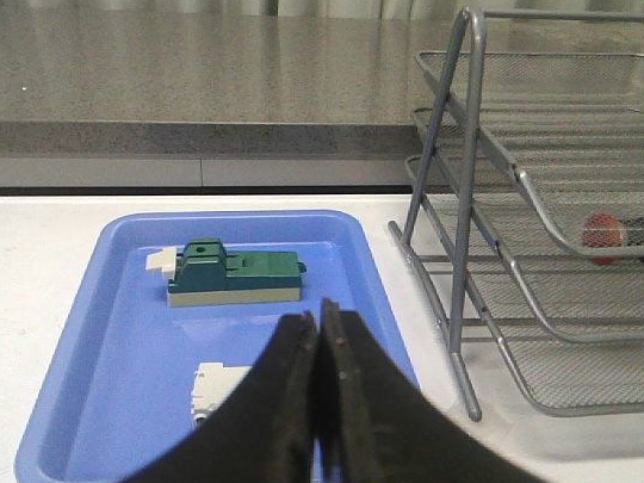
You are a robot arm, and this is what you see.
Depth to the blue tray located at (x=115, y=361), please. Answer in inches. It's 18.5 inches away.
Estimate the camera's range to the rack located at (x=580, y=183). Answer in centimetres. About 45.6 centimetres.
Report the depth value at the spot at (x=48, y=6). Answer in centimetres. I'd estimate 114.1 centimetres.
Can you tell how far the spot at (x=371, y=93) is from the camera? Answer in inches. It's 31.2 inches away.
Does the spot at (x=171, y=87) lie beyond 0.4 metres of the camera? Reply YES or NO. YES
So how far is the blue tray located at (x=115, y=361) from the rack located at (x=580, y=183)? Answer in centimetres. Just about 39.0 centimetres.
